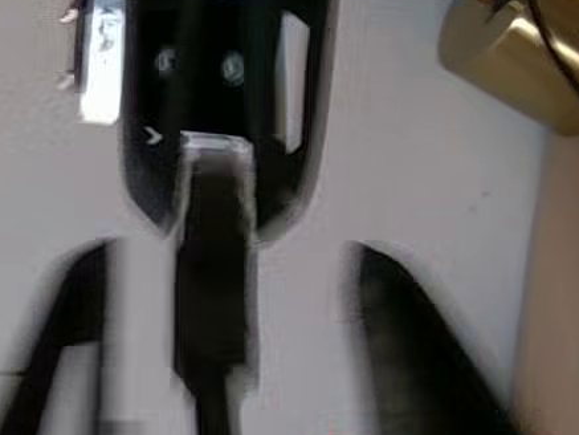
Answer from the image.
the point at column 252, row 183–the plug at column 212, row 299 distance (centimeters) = 2.7
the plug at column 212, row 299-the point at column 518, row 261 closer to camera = plug at column 212, row 299
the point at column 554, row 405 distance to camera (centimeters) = 52.0
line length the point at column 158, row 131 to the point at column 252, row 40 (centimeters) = 2.3
